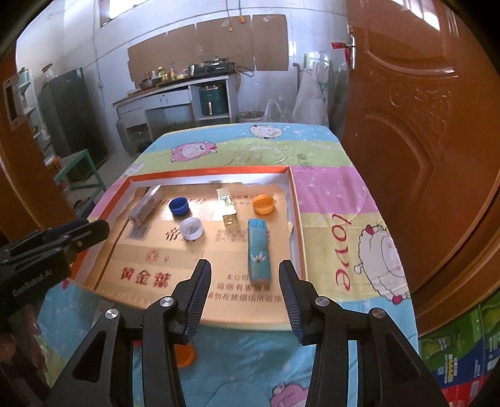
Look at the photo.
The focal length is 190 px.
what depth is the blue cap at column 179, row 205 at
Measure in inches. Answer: 11.1
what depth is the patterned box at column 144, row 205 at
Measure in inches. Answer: 10.7
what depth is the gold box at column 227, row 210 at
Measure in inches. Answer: 9.7
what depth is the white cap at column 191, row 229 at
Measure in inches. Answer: 9.5
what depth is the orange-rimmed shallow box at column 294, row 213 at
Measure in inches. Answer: 9.1
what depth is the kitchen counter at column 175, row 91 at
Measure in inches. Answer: 51.4
